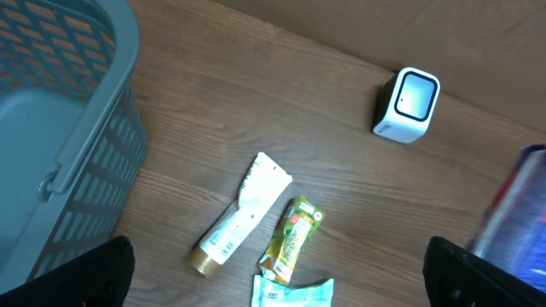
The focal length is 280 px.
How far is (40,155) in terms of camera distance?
41.4cm

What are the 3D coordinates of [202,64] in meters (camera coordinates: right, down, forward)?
(-0.138, -0.174, 0.532)

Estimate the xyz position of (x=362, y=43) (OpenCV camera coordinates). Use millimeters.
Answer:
(184, -232, 578)

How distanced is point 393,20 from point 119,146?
1.642 ft

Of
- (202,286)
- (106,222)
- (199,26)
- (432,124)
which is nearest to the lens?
(106,222)

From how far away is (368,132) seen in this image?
56.6 cm

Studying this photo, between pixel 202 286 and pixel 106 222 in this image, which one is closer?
pixel 106 222

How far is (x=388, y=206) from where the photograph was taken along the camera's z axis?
532mm

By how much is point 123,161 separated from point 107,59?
11.9 centimetres

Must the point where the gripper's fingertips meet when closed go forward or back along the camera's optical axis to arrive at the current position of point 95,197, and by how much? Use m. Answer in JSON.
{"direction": "forward", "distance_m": 0.192}

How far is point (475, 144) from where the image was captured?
2.011ft

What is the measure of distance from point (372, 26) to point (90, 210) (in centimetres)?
54.8

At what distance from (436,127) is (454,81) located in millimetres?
106

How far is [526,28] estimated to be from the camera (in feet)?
1.47

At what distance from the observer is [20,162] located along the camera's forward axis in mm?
406

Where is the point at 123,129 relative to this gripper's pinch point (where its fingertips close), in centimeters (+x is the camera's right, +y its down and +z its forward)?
(-16.4, -6.1, 20.6)

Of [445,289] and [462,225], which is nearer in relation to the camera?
[445,289]

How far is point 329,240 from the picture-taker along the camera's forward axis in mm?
492

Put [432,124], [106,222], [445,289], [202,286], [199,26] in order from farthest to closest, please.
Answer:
[432,124], [199,26], [202,286], [106,222], [445,289]

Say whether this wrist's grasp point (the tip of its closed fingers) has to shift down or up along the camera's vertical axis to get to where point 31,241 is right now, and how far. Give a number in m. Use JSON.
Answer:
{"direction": "down", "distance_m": 0.023}

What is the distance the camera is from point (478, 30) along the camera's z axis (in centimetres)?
47.4

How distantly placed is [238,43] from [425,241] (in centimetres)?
53.6

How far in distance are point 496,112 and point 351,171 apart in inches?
16.06

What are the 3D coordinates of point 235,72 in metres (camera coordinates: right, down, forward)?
(-0.077, -0.161, 0.542)

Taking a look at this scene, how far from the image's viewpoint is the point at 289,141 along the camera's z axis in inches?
20.72

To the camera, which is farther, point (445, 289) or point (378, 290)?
point (378, 290)

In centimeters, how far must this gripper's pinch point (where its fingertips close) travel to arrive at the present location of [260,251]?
39.2
